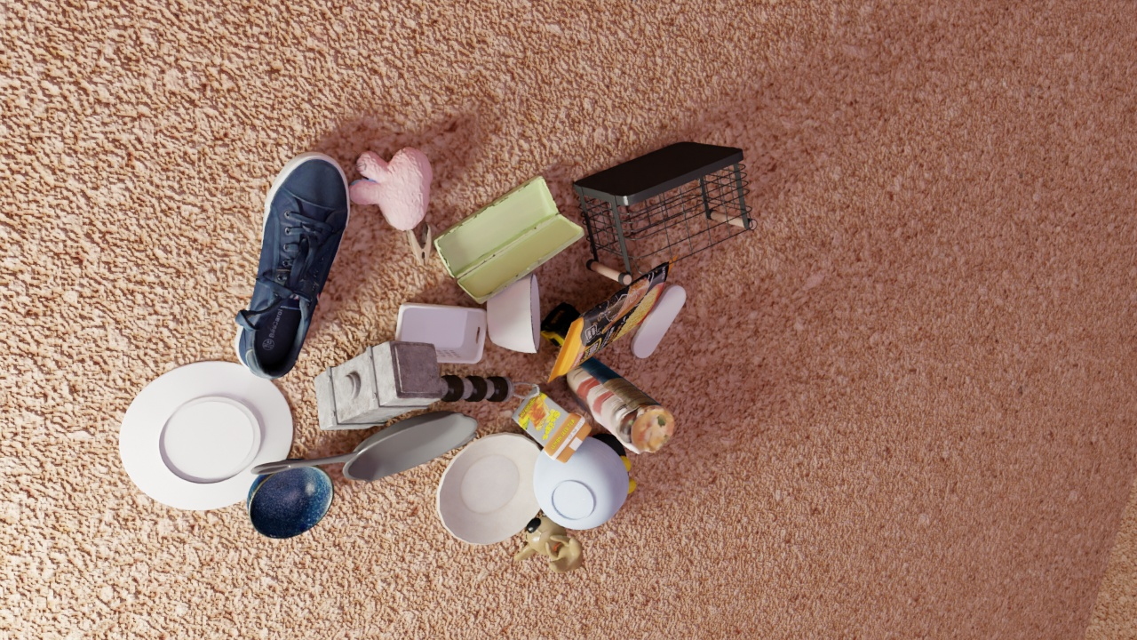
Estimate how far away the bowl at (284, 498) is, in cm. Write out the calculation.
Endpoints: (246, 503), (331, 503)
Real size ≈ 11.5 cm
Size in pixels = 331 − 246 = 85 px
Focal length ≈ 820 px
Distance = focal length × real size / size in pixels = 820 × 11.5 / 85 = 110.9 cm
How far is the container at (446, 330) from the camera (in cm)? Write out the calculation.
Endpoints: (395, 330), (485, 337)
Real size ≈ 12.6 cm
Size in pixels = √((485 − 395)² + (337 − 330)²) = 90 px
Distance = focal length × real size / size in pixels = 820 × 12.6 / 90 = 114.8 cm
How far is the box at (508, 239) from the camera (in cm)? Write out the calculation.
Endpoints: (449, 274), (557, 206)
Real size ≈ 18.0 cm
Size in pixels = √((557 − 449)² + (274 − 206)²) = 128 px
Distance = focal length × real size / size in pixels = 820 × 18.0 / 128 = 115.3 cm
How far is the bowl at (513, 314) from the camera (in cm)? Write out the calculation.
Endpoints: (525, 276), (525, 353)
Real size ≈ 11.0 cm
Size in pixels = 353 − 276 = 77 px
Distance = focal length × real size / size in pixels = 820 × 11.0 / 77 = 117.1 cm
